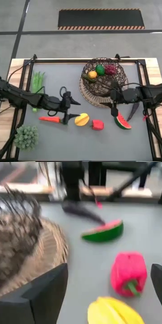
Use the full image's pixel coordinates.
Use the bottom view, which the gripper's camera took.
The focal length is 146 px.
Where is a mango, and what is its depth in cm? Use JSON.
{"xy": [114, 311], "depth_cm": 21.0}
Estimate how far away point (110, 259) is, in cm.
35.2
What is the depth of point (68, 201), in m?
0.537
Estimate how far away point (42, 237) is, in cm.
39.3
